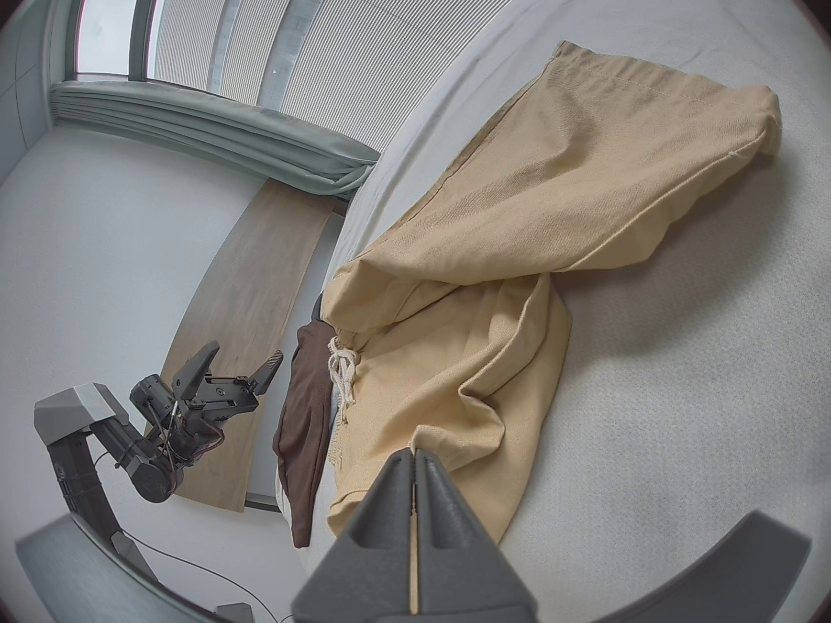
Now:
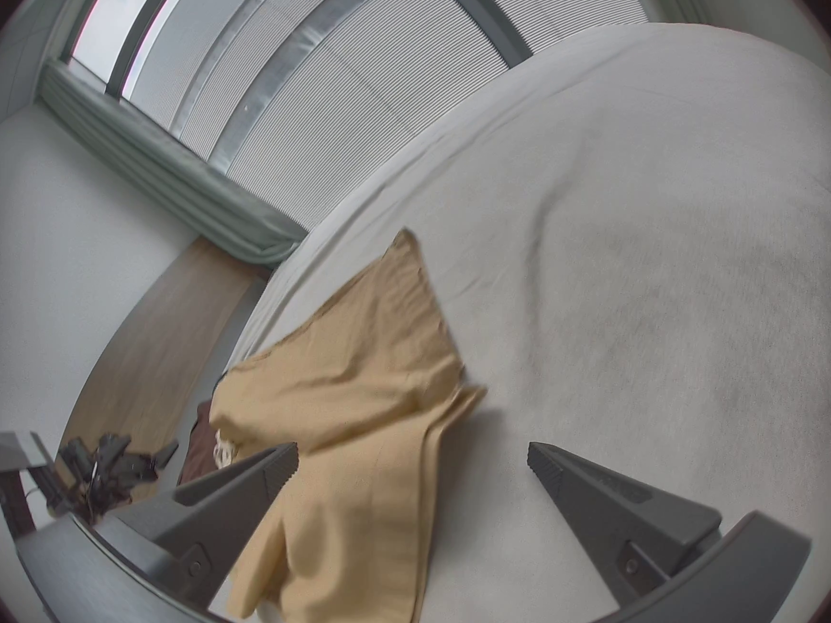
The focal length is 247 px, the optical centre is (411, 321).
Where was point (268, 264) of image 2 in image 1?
[343, 195]
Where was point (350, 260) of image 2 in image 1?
[476, 112]
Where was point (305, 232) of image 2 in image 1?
[377, 154]
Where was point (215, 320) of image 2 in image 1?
[300, 256]
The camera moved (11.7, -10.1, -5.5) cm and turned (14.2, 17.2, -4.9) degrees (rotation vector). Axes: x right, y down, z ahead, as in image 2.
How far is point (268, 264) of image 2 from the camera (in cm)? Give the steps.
Same point in image 1: (343, 195)
Lens distortion: too large to triangulate
Estimated depth ≈ 122.6 cm
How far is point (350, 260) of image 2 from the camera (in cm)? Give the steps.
Same point in image 1: (476, 112)
Lens distortion: too large to triangulate
Estimated depth ≈ 40.1 cm
